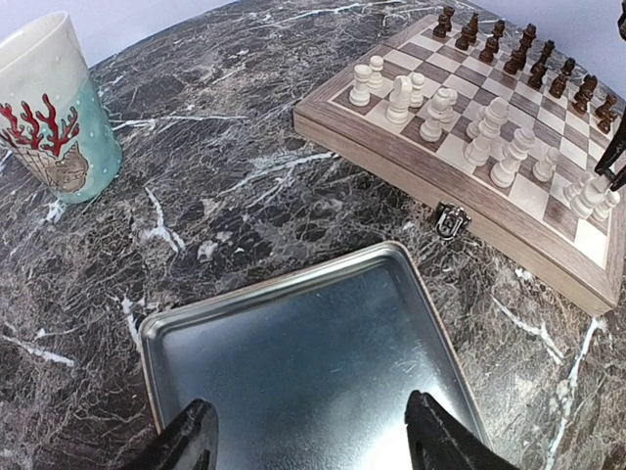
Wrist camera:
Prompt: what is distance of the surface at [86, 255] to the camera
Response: about 217 millimetres

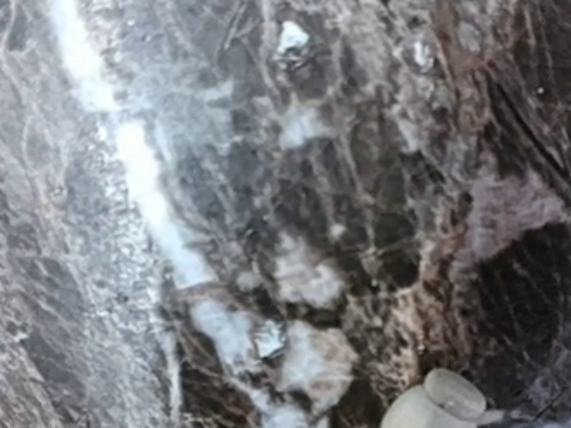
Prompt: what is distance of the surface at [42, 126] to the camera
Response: about 76 millimetres

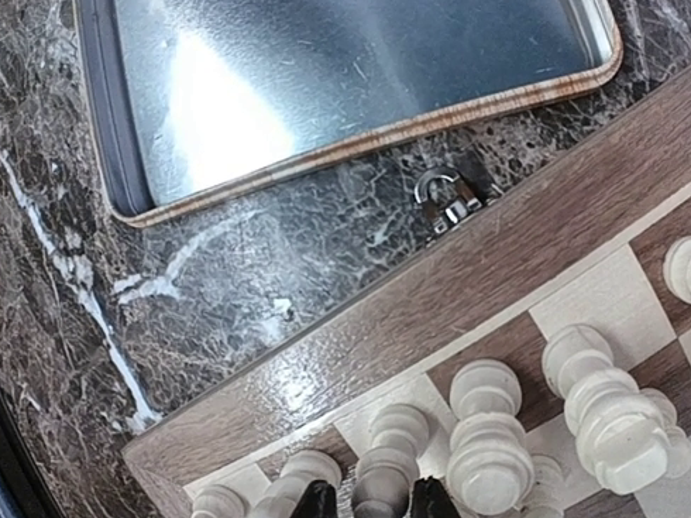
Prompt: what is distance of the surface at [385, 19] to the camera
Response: about 135 millimetres

